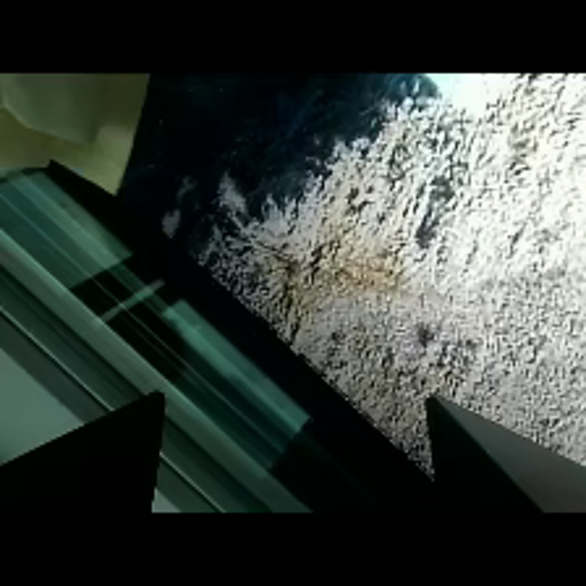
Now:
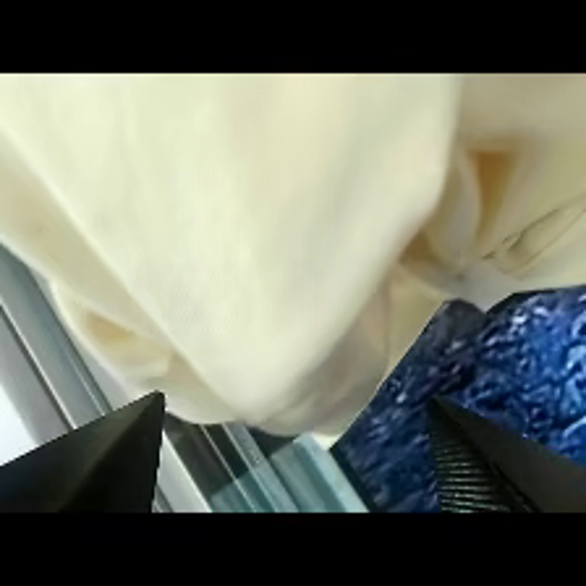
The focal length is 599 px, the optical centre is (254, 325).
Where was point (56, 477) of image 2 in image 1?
on the gripper
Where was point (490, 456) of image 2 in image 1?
on the gripper
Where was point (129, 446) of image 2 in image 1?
on the gripper
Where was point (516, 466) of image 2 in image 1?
on the gripper
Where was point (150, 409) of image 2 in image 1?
on the gripper
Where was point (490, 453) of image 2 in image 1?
on the gripper
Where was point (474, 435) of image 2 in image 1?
on the gripper
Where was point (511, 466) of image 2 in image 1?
on the gripper
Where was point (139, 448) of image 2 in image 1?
on the gripper
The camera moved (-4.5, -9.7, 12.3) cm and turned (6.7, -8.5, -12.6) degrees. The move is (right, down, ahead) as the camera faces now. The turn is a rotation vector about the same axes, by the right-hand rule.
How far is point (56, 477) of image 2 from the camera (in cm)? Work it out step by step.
Same point in image 1: it moves with the camera, so can't triangulate
Depth: about 11.5 cm
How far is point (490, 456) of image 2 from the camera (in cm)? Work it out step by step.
Same point in image 1: it moves with the camera, so can't triangulate
Depth: about 13.3 cm
